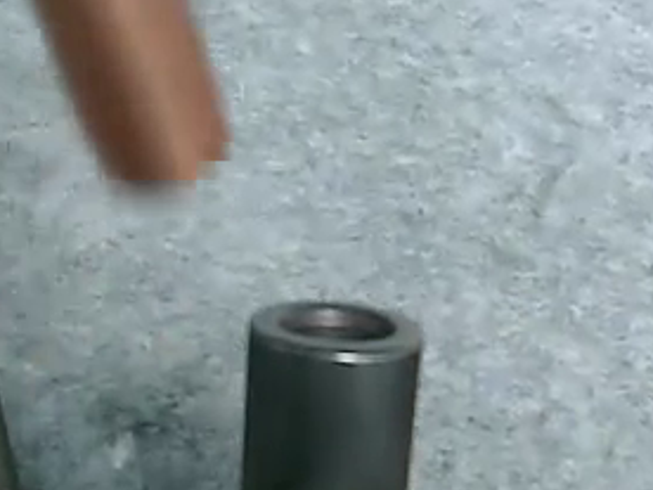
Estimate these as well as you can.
From the viewpoint of this photo, pixel <225, 15> is 31.4 cm away.
From the viewpoint of this photo, pixel <642, 223> is 26.6 cm away.
From the viewpoint of this photo, pixel <377, 230> is 25.6 cm away.
From the viewpoint of this photo, pixel <587, 360> is 23.2 cm away.
